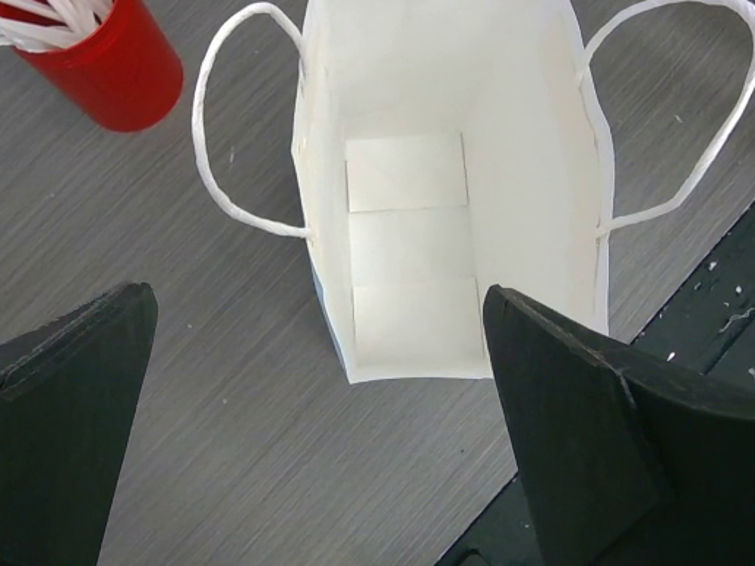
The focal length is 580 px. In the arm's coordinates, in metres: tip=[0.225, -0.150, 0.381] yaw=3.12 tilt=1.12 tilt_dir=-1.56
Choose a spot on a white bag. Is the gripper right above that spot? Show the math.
White bag: at (454, 158)
Spot straight below the gripper: (337, 325)
Error right in the picture ≈ 0.099 m
Error up in the picture ≈ 0.169 m
Picture right, in the arm's axes = (cos(yaw), sin(yaw)) = (cos(3.12), sin(3.12)) = (-1.000, 0.022)
Picture up, in the arm's axes = (-sin(yaw), cos(yaw)) = (-0.022, -1.000)
Move = error right · picture right + error up · picture up = 0.099 · (-1.000, 0.022) + 0.169 · (-0.022, -1.000) = (-0.103, -0.167) m
Goal = tip + move = (0.225, -0.150) + (-0.103, -0.167) = (0.122, -0.317) m
Length of the move = √((-0.103)² + (-0.167)²) = 0.196 m
Lined up (within 0.02 m)? 0.196 ≥ 0.02, so no
